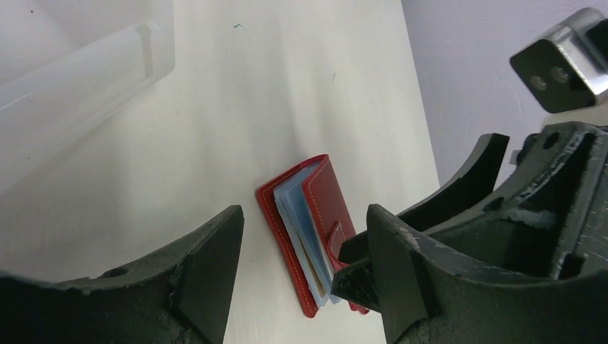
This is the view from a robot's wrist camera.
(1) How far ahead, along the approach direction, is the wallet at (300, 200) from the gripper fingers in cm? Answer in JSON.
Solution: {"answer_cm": 4.0}
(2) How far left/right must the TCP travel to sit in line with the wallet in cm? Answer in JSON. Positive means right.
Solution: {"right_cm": -0.3}
